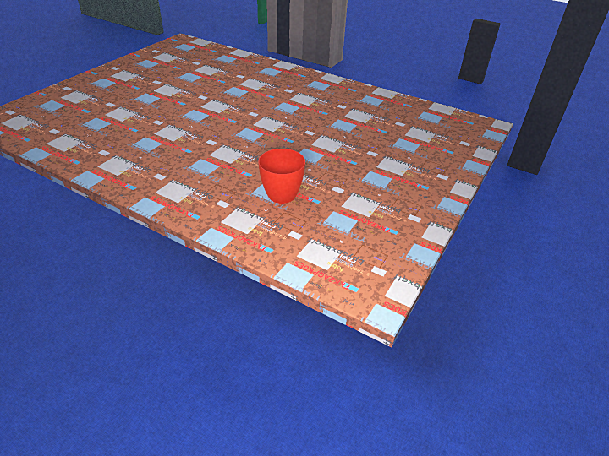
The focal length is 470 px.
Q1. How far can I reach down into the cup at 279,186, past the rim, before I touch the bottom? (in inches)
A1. 3.0

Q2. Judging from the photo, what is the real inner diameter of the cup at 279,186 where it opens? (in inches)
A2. 3.4

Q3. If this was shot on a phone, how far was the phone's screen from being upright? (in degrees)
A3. 41

